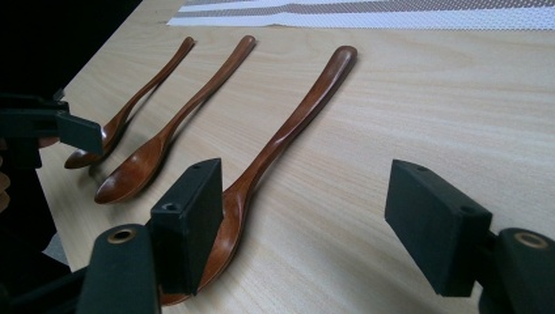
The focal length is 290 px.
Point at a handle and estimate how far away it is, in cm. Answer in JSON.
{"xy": [342, 62], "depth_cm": 17.5}
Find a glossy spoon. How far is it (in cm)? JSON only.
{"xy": [131, 175], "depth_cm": 21.7}
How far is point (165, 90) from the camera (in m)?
0.29
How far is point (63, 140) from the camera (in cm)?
22.6
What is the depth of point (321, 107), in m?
0.17
